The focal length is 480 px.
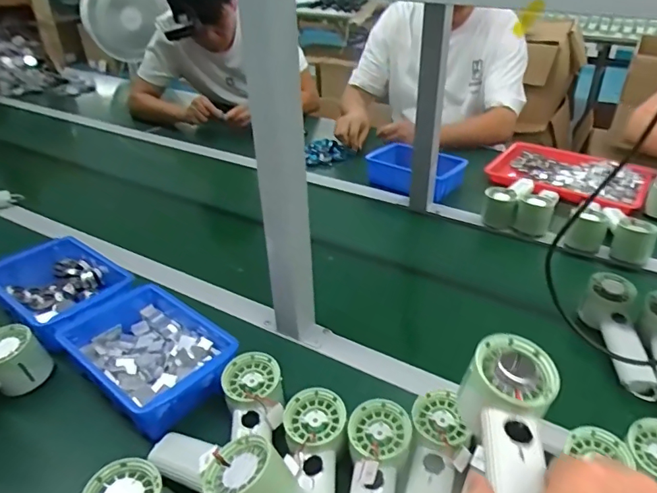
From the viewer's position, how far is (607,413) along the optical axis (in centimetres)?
59.6

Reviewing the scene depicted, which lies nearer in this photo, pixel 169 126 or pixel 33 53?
pixel 169 126

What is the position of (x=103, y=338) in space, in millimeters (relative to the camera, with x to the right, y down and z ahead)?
(-295, 122, 660)

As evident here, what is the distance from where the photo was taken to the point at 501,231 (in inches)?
36.65

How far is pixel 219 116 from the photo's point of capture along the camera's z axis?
139.5cm

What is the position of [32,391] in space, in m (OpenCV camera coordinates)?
(-0.365, 0.180, 0.627)

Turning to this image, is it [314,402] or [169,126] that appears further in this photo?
[169,126]

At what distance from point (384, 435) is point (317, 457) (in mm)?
70

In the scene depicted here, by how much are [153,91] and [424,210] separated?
96.5 centimetres

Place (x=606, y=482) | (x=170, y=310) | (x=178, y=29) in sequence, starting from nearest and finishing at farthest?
1. (x=606, y=482)
2. (x=170, y=310)
3. (x=178, y=29)

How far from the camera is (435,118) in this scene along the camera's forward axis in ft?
2.926

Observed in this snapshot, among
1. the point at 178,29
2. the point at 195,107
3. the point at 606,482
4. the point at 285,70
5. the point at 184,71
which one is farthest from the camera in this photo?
the point at 184,71

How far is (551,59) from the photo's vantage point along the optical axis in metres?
2.447

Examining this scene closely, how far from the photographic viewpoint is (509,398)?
13.47 inches

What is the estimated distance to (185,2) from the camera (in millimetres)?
1261

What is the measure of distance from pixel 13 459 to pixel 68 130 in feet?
5.768

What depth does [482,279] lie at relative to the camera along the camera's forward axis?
44.68 inches

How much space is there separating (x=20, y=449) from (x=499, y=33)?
138.0cm

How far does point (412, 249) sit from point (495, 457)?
2.716 ft

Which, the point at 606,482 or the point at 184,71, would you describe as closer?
the point at 606,482

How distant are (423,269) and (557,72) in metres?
2.006

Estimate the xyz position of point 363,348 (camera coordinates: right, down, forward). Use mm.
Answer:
(53, 152, 715)

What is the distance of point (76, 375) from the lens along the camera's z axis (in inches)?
25.96
